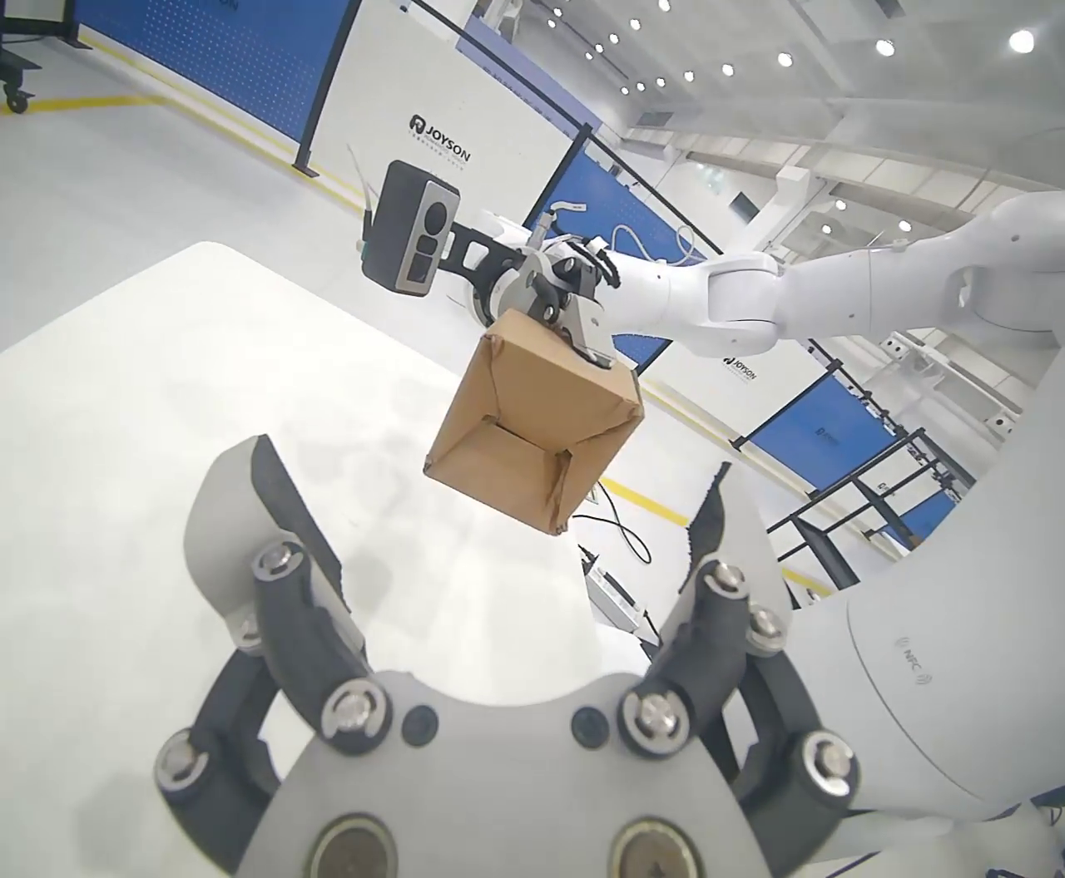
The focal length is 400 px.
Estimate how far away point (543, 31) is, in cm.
472.9
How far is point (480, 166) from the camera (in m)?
2.474
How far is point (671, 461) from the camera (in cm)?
273.8
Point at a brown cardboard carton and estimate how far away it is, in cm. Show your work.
Position in the image: (534, 416)
Edges: (458, 386), (610, 462)
Size in the image = √((610 − 458)² + (462 − 386)²) = 170 px
Real size ≈ 7.7 cm
Depth = focal length × real size / size in the image = 400 × 7.7 / 170 = 18.1 cm
